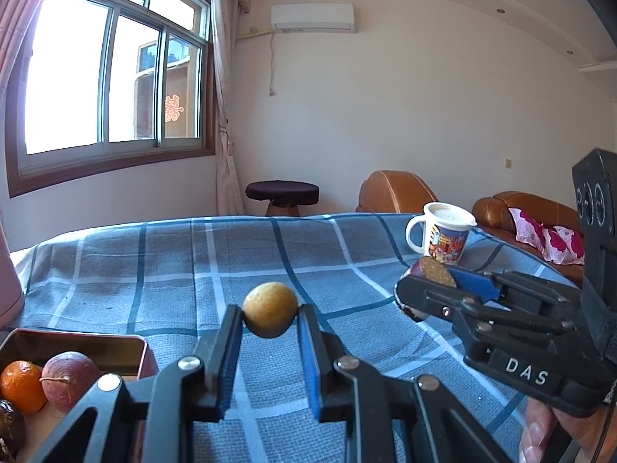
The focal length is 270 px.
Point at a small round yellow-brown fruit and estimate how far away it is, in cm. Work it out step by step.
Location: (270, 309)
Endpoints: (253, 333), (285, 284)
Span in pixels = √((285 - 253)² + (333 - 284)²) = 59 px
Real span ≈ 2.6 cm
Distance from the camera = focal length × real span / span in pixels = 270 × 2.6 / 59 = 11.9 cm
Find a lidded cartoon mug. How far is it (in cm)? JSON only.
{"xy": [443, 236], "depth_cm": 37.0}
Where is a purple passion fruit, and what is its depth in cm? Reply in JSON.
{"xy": [69, 381], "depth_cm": 12.5}
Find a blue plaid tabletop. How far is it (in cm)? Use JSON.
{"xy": [172, 261], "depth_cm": 35.8}
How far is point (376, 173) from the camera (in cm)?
159.1
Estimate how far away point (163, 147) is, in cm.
170.1
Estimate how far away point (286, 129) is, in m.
2.36
